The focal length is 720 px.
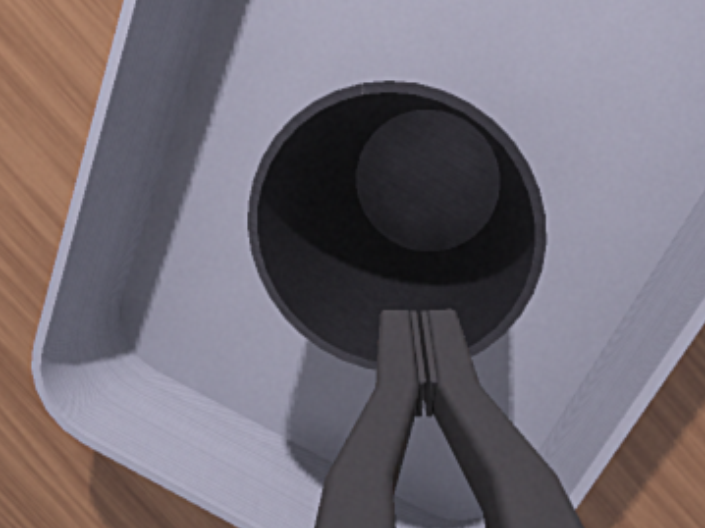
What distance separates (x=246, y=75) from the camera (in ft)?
0.924

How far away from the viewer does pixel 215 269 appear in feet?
1.024

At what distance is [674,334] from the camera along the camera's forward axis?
8.64 inches

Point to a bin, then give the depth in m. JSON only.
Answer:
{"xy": [515, 14], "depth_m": 0.252}

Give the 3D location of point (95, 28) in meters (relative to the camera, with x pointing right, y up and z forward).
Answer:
(-0.106, 0.097, 0.294)

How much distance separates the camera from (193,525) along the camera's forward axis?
36.5 cm

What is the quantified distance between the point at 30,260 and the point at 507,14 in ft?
0.783

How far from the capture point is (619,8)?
0.244 metres

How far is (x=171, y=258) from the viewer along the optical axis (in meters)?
0.316

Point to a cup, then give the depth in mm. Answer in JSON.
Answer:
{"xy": [395, 218], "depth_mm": 281}

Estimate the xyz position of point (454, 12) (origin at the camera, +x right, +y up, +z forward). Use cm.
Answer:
(3.6, 8.9, 25.6)

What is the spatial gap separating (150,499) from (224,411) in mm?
77

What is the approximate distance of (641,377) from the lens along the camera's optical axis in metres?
0.229

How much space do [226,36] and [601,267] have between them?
0.168 m

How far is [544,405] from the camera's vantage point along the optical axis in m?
0.295
